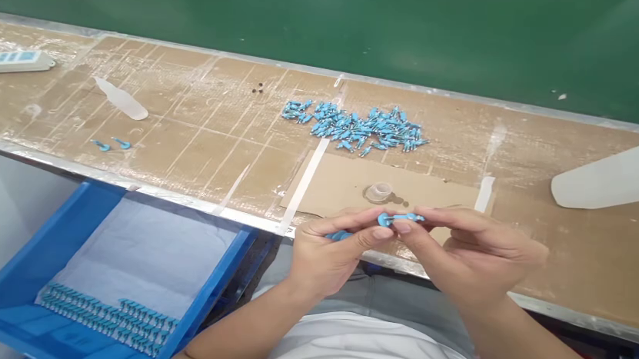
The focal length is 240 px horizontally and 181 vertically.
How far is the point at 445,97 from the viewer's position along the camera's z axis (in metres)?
0.49

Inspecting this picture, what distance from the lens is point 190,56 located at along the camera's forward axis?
0.53m

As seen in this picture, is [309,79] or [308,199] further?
[309,79]

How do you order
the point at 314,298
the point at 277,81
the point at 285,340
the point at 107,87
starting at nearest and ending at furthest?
1. the point at 314,298
2. the point at 285,340
3. the point at 107,87
4. the point at 277,81

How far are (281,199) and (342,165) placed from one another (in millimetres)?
127

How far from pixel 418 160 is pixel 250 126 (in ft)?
1.01

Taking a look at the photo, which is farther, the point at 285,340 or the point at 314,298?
the point at 285,340

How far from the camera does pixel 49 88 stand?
1.574 ft

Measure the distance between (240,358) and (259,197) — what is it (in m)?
0.27

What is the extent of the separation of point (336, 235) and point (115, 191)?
648mm

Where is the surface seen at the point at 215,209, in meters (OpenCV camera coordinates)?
(-0.170, 0.065, 0.373)

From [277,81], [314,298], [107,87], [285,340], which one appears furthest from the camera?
[277,81]

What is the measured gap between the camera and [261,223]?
36.4 cm

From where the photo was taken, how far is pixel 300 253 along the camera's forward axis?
0.22 metres

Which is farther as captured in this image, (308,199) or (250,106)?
(250,106)

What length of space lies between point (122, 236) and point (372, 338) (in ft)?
2.09

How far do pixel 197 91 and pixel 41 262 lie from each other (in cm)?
62.2

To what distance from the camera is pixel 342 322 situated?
1.024ft

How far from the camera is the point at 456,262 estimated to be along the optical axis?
185 mm

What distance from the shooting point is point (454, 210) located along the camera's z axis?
0.18 meters

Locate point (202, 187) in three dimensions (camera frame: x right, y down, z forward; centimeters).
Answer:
(-20.0, 1.9, 39.1)

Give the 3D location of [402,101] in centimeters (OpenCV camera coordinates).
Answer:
(14.7, -18.3, 48.7)

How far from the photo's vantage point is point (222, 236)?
562 mm
